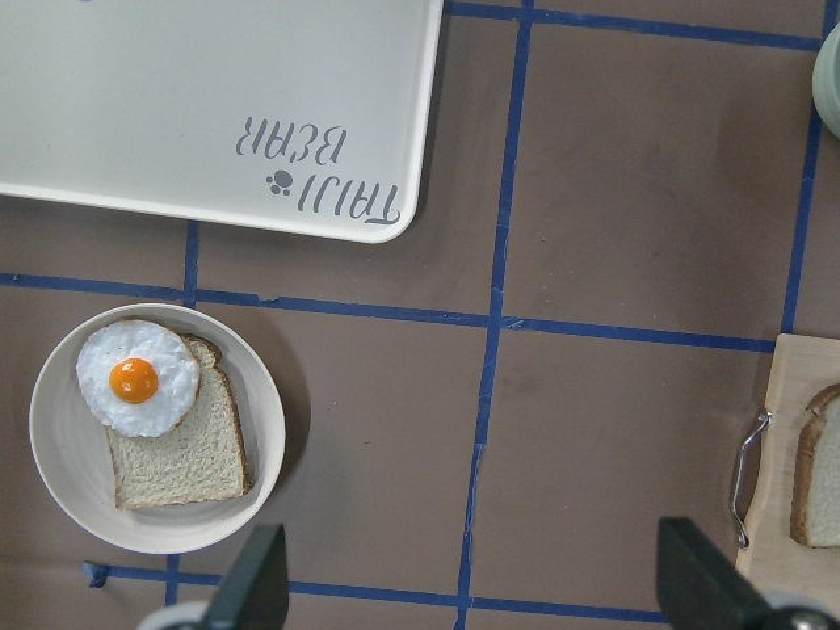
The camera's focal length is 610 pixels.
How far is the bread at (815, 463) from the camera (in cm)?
49.9
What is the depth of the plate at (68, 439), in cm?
47.1
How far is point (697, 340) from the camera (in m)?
0.49
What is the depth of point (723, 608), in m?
0.11
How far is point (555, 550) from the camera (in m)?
0.51
